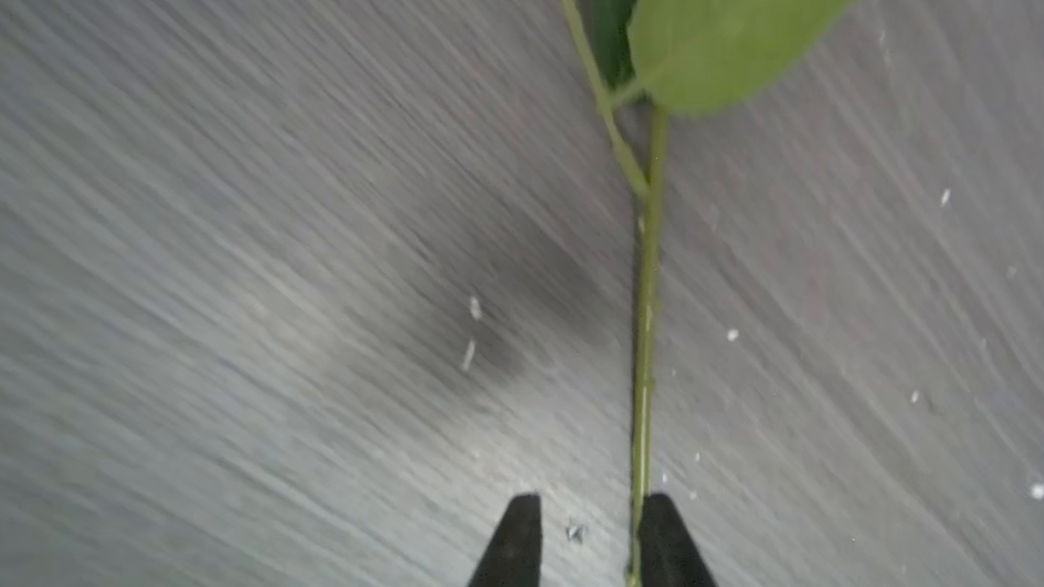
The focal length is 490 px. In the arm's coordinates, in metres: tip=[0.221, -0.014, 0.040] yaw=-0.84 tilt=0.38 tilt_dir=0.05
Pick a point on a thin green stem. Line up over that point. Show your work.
Thin green stem: at (624, 153)
Going straight down, the gripper lands at: (548, 434)
Error right in the image ≈ 0.018 m
Error up in the image ≈ 0.067 m
Image right, in the arm's axes = (cos(yaw), sin(yaw)) = (cos(-0.84), sin(-0.84)) = (0.667, -0.745)
Image up, in the arm's axes = (-sin(yaw), cos(yaw)) = (0.745, 0.667)
Move = error right × image right + error up × image up = 0.018 × (0.667, -0.745) + 0.067 × (0.745, 0.667) = (0.062, 0.031) m
Goal = tip + move = (0.221, -0.014) + (0.062, 0.031) = (0.283, 0.017) m
Distance to move = √(0.062² + 0.031²) = 0.069 m
Lined up before the move (within 0.02 m)? 0.069 ≥ 0.02, so no
